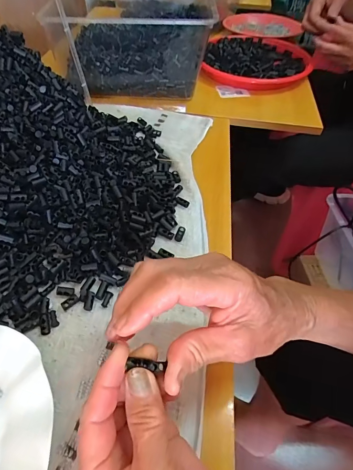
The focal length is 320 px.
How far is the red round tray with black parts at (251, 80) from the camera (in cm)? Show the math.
Endpoints: (204, 59), (312, 70)
Real size ≈ 24.4 cm
Size in the image = √((312 − 204)² + (70 − 59)²) = 109 px
Distance from the camera = focal length × real size ÷ size in the image = 320 × 24.4 ÷ 109 = 71.6 cm
